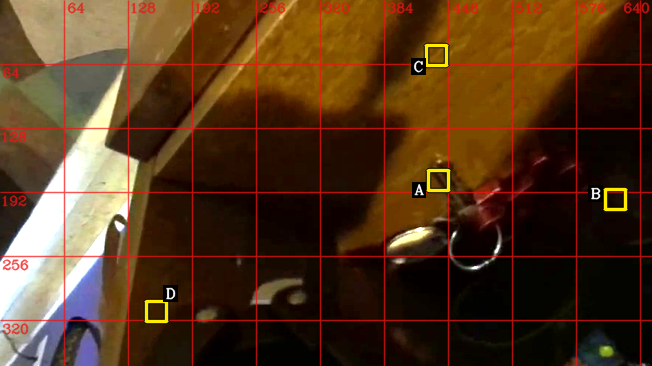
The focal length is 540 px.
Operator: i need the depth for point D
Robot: Looks like 6.4 inches.
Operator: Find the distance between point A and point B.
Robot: That's roughly 3.5 inches.
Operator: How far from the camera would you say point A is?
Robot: Its depth is about 8.4 inches.
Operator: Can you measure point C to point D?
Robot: About 4.6 inches.
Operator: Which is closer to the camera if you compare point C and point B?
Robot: Point C is closer to the camera.
